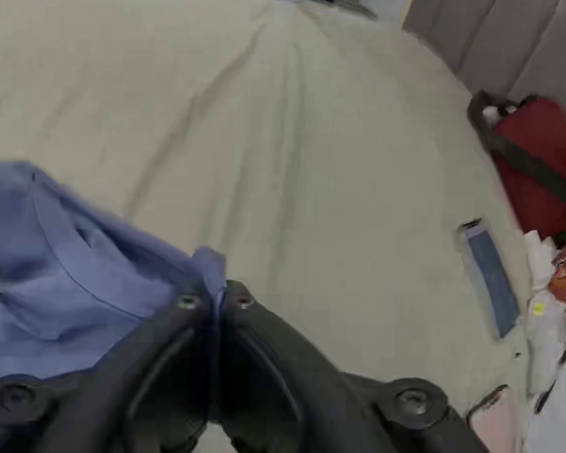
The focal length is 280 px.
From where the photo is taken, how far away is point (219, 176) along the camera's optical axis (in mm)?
243

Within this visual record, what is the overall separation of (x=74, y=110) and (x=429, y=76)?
26.79 inches

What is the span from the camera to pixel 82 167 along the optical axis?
20.1 centimetres

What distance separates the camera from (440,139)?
39.6 cm

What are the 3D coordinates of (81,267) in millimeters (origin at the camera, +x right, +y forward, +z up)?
(-110, 132, -29)

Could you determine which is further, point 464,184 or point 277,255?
point 464,184

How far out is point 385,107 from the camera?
1.291ft

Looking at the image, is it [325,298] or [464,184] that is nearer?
[325,298]

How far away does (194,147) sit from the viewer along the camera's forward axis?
0.250 metres

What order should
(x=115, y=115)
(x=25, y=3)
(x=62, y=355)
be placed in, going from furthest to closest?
(x=25, y=3), (x=115, y=115), (x=62, y=355)

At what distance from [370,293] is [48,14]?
28.49 inches

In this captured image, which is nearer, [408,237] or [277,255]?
[277,255]

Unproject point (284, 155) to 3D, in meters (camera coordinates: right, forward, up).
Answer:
(0.003, 0.280, 0.071)

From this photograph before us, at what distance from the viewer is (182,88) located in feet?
0.946

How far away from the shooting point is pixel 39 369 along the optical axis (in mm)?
108

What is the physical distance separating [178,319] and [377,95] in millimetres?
436

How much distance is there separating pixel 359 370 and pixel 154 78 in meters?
0.370

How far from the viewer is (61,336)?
0.124m

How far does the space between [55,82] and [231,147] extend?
0.249 meters

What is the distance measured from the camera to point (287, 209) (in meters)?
0.250

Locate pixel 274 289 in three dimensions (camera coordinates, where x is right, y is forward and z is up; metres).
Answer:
(-0.006, 0.212, -0.048)

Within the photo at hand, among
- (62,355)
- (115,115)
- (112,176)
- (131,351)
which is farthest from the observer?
(115,115)

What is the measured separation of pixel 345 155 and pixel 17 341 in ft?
1.094
